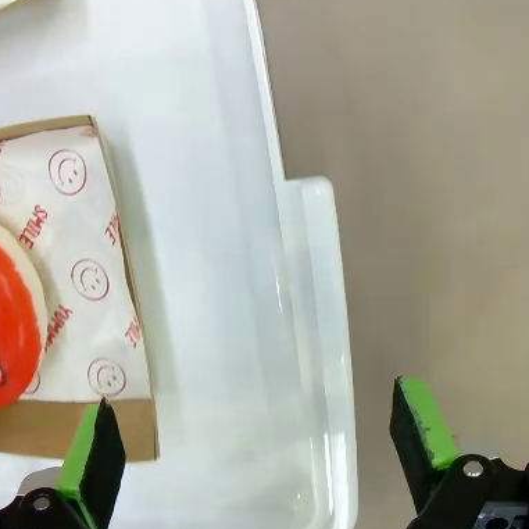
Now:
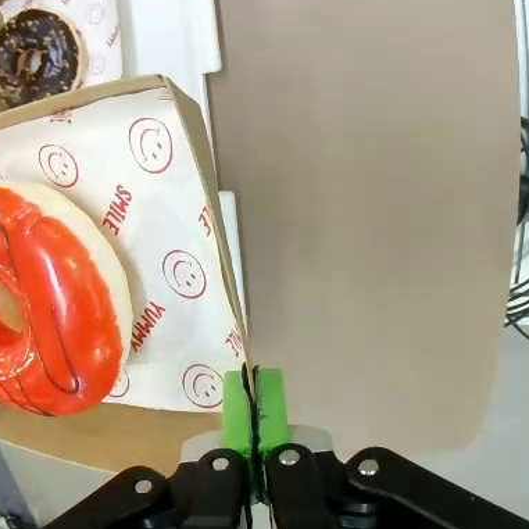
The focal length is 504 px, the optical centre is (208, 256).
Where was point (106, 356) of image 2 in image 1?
moved
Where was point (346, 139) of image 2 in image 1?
out of view
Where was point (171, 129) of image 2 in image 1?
moved
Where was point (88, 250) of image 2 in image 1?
moved
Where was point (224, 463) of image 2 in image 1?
on the gripper
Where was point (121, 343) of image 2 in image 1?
moved
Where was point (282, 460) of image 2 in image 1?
on the gripper
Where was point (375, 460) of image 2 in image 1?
on the gripper
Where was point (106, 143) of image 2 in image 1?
moved
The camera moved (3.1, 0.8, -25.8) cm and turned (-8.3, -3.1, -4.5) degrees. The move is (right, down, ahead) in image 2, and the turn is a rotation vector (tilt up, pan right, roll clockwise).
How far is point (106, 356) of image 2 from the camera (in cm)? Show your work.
Same point in image 1: it moved, so can't triangulate
Depth ≈ 15.8 cm
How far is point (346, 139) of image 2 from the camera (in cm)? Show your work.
Same point in image 1: out of view, so can't triangulate
Depth ≈ 39.3 cm
